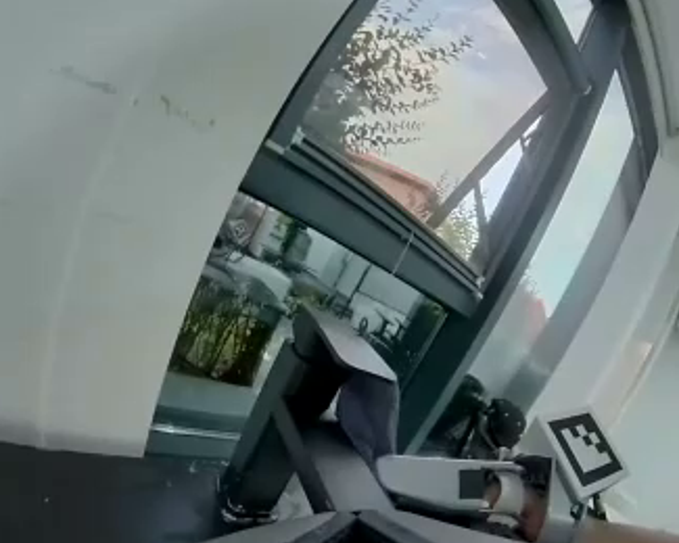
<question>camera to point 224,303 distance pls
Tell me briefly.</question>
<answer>The distance from the camera to point 224,303 is 27.6in.</answer>
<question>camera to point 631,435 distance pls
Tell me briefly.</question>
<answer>The distance from the camera to point 631,435 is 93.5in.</answer>
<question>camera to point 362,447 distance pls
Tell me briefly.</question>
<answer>The distance from the camera to point 362,447 is 7.2in.</answer>
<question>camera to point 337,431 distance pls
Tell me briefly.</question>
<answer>The distance from the camera to point 337,431 is 7.6in.</answer>
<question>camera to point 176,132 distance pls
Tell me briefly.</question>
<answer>The distance from the camera to point 176,132 is 8.5in.</answer>
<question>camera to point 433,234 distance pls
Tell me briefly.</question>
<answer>The distance from the camera to point 433,234 is 28.6in.</answer>
